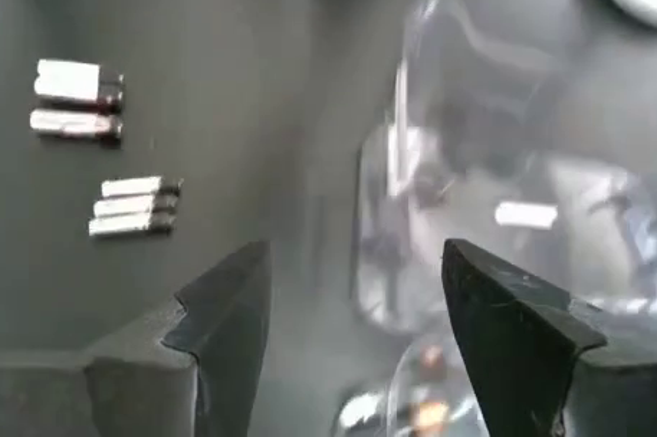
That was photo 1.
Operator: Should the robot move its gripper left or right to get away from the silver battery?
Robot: Right
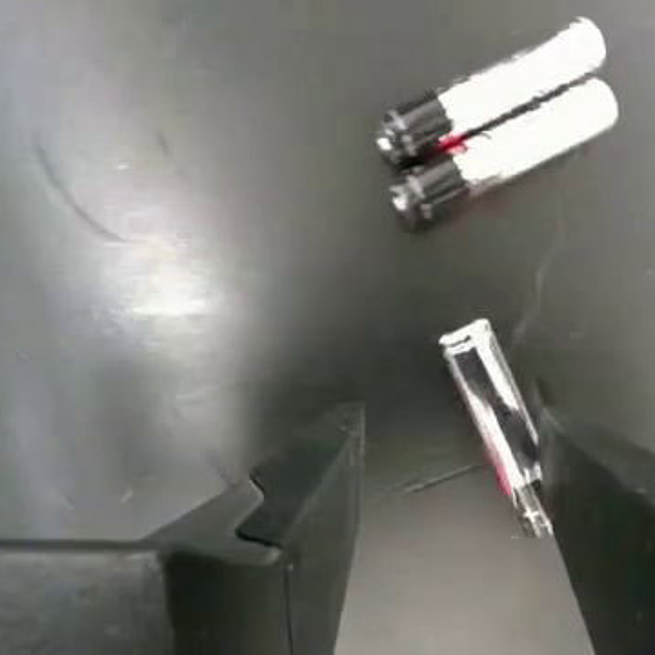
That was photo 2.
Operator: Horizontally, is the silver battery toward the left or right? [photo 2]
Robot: Right
